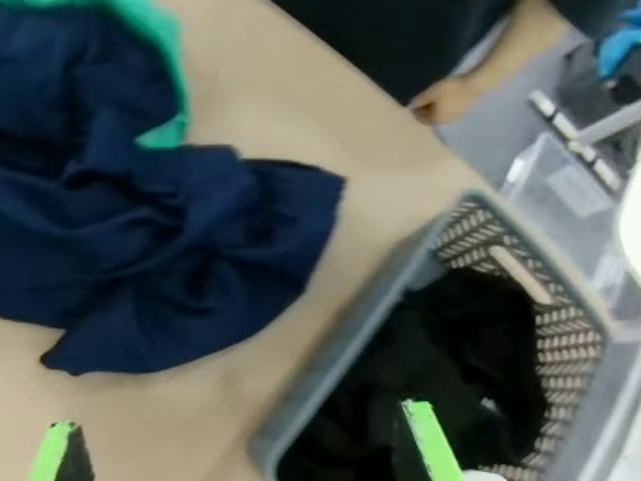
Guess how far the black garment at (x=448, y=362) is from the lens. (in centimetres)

Close to 40.2 cm.

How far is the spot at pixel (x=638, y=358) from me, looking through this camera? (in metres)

Its depth is about 1.823 m.

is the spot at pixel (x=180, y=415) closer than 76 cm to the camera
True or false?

True.

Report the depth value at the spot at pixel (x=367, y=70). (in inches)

About 31.1 in.

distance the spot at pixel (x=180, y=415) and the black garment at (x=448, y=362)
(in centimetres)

Estimated: 23.2 cm.

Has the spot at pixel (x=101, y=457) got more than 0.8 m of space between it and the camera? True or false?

False.

